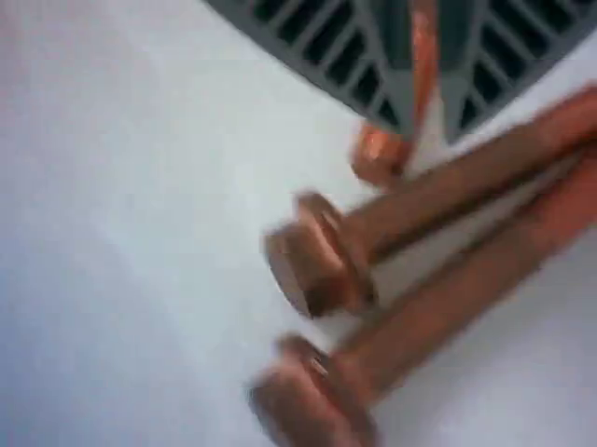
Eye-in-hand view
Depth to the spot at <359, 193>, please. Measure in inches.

About 7.0 inches.

